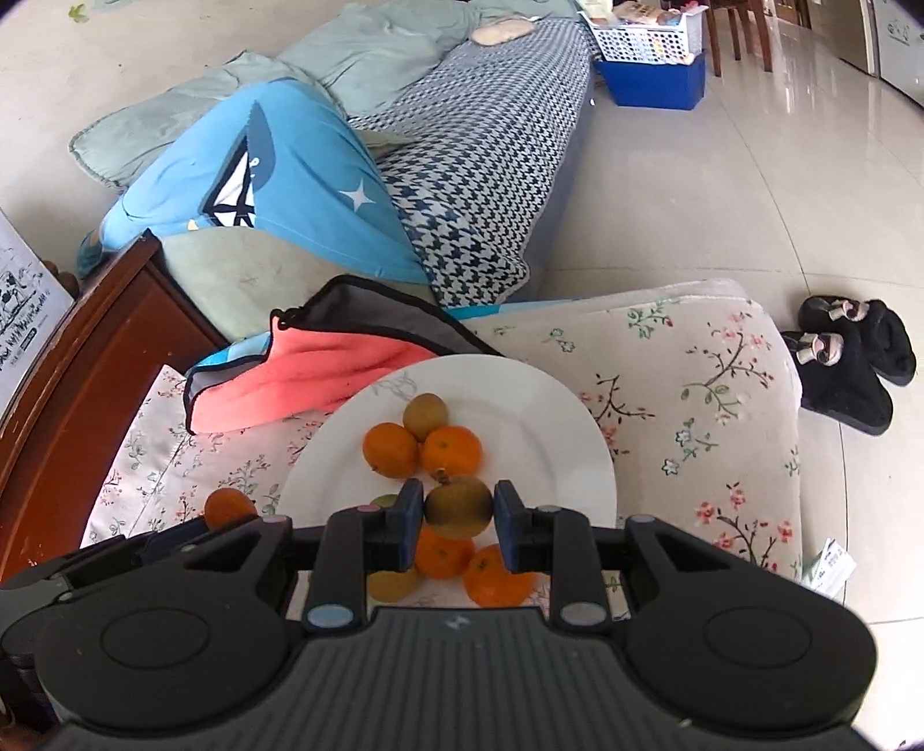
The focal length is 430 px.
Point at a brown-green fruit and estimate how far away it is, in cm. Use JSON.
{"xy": [426, 416], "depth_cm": 24.5}
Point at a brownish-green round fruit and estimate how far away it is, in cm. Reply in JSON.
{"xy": [459, 507], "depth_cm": 13.4}
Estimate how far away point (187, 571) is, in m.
0.060
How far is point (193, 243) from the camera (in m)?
0.378
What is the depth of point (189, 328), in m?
0.471
